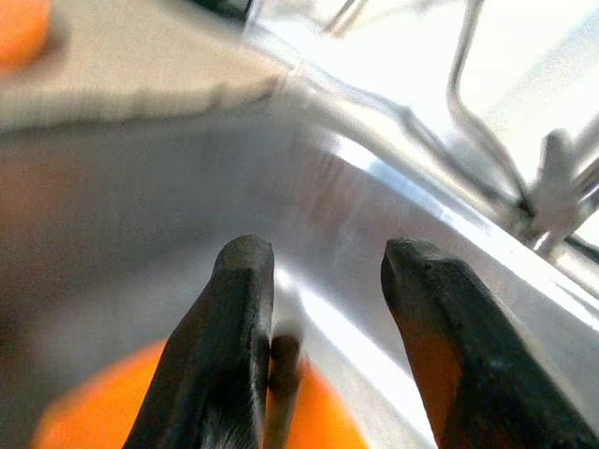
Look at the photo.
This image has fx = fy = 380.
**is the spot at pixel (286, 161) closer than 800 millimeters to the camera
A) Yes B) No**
A)

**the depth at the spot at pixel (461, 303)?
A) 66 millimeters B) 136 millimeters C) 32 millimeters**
A)

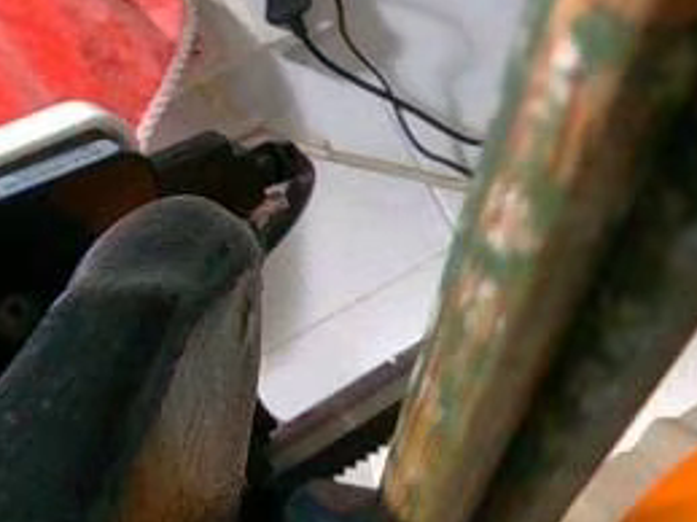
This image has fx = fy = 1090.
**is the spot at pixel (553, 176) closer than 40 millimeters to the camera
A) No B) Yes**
A)

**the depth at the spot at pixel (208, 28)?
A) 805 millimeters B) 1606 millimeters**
A)

